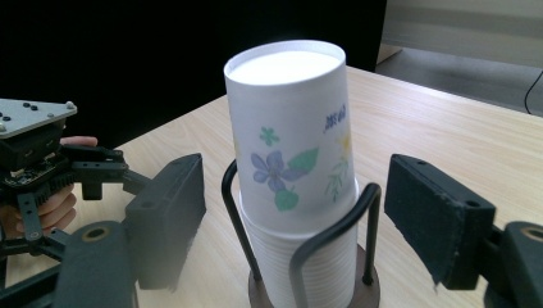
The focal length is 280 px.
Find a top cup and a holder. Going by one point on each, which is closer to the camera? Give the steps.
Top cup: at (286, 77), depth ≈ 10.5 cm
Holder: at (366, 295), depth ≈ 21.2 cm
Depths: 10.5 < 21.2
Closer: top cup
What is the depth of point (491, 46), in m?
1.273
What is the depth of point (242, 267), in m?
0.260
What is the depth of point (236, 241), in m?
0.283
